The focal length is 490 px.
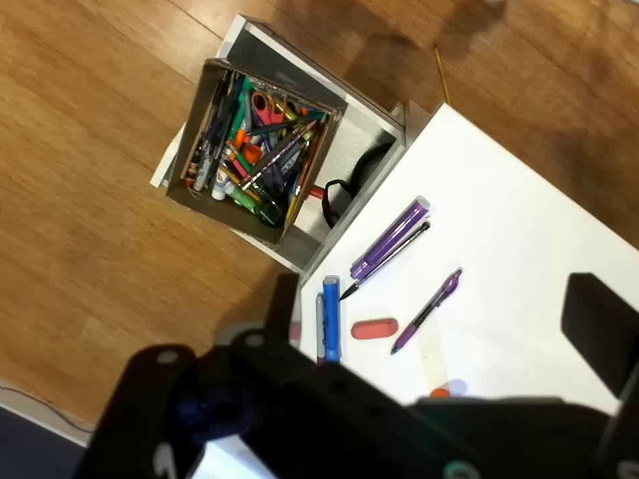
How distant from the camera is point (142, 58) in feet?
4.164

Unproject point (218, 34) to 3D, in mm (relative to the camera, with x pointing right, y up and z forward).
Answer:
(-247, 506, 1217)

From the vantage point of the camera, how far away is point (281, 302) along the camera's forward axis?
13.8cm

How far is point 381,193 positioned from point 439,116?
0.102 metres

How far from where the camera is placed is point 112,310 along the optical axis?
157.3 centimetres

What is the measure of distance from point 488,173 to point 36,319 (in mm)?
1610

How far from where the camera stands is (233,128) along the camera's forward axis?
2.563 ft

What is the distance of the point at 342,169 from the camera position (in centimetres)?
94.8

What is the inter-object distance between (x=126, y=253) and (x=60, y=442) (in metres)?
0.777

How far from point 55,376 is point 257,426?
1.880m

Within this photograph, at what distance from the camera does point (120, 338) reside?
1.611 metres

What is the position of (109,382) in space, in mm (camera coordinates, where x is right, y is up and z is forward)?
(-712, -488, 1691)

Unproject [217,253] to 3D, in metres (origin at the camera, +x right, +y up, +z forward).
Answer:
(-0.297, -0.042, 1.439)

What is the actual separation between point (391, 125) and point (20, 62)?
1.090m

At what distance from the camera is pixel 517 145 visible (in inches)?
47.12

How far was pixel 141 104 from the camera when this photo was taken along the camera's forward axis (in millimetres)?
1314

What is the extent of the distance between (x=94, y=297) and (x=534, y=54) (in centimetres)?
142.4

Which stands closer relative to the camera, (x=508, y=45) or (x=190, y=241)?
(x=508, y=45)

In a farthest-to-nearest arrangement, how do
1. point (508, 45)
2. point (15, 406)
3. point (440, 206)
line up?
point (15, 406), point (508, 45), point (440, 206)

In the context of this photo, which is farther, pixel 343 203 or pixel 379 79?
pixel 379 79

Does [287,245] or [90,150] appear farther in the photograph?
[90,150]

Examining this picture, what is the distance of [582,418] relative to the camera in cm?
9.0

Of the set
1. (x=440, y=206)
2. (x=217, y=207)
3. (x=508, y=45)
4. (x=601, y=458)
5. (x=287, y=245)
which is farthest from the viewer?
(x=508, y=45)
